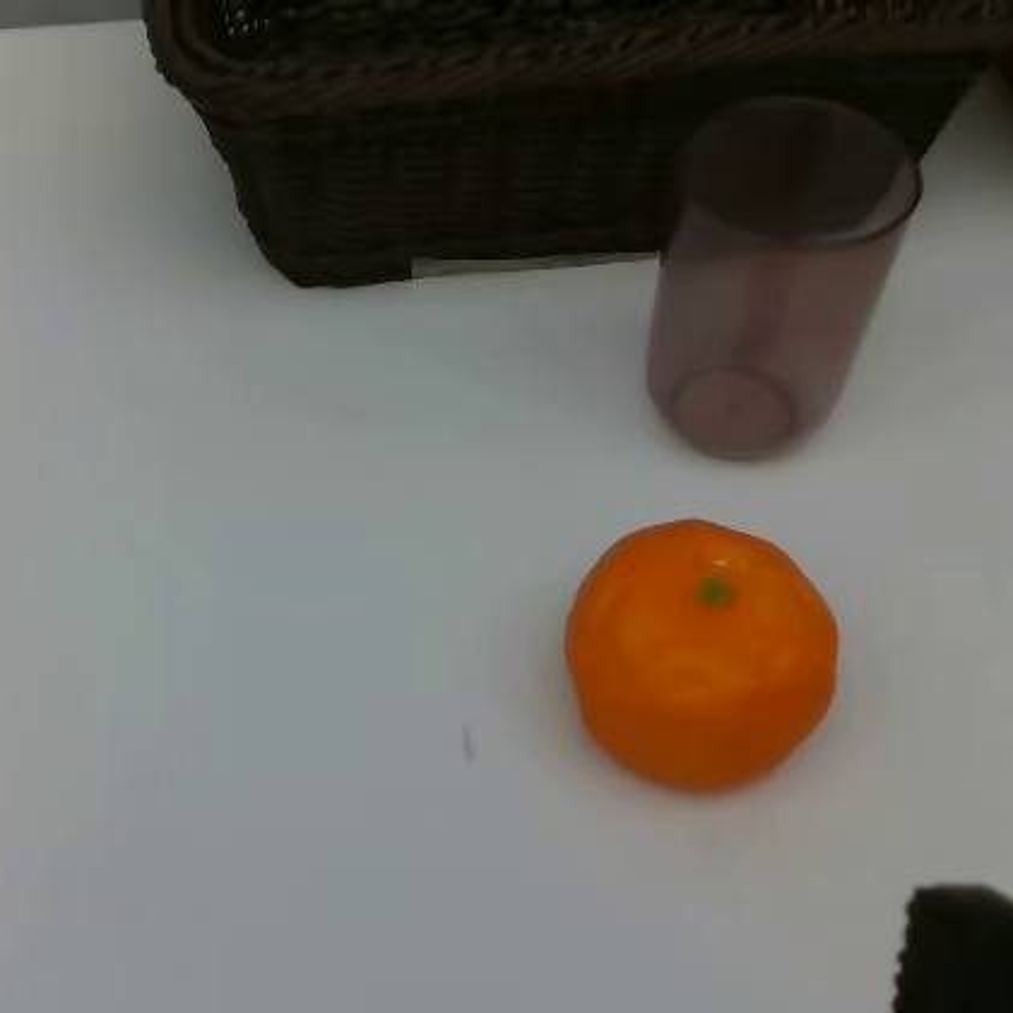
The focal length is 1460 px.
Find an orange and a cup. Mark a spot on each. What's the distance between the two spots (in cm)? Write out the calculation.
Orange: at (703, 653), depth ≈ 39.2 cm
Cup: at (775, 275), depth ≈ 42.9 cm
Offset in the image plane ≈ 11.2 cm
Depth offset = 42.9 − 39.2 = 3.7 cm
Total distance = √(offset in the image plane² + depth offset²) = √(11.2² + 3.7²) = 11.8 cm
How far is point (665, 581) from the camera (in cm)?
40.6
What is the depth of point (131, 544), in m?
0.481
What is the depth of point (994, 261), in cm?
55.3
